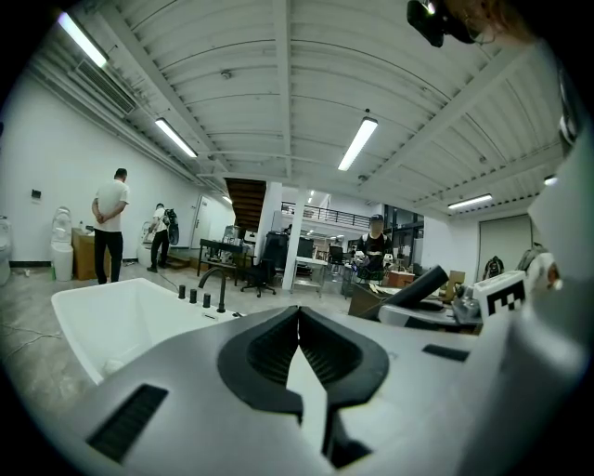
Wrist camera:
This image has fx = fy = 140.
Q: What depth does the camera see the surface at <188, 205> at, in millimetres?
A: Roughly 4142 mm from the viewpoint.
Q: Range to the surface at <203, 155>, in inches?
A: About 115.9 in.
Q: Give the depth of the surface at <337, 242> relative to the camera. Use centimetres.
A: It's about 630.3 cm away.
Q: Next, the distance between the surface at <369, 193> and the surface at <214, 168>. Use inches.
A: Roughly 180.0 in.
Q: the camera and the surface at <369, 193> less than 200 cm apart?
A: Nope
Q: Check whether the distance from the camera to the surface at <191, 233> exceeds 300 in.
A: Nope
